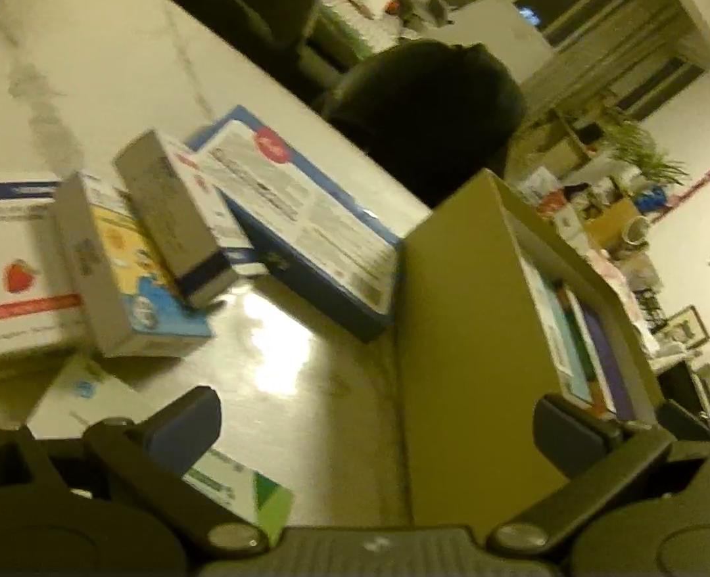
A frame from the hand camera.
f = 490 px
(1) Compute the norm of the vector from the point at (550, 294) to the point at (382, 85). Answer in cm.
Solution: I'd say 62.5cm.
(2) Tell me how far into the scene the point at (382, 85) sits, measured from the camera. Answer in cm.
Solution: Looks like 88.7cm.
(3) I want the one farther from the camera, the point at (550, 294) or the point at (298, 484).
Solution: That would be the point at (550, 294).
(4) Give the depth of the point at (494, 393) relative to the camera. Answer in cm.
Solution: I'd estimate 26.3cm.
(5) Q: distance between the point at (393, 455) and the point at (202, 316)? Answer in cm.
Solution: Just about 15.0cm.
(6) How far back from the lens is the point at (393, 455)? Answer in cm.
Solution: 29.6cm.
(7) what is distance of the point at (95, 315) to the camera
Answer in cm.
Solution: Roughly 17.3cm from the viewpoint.
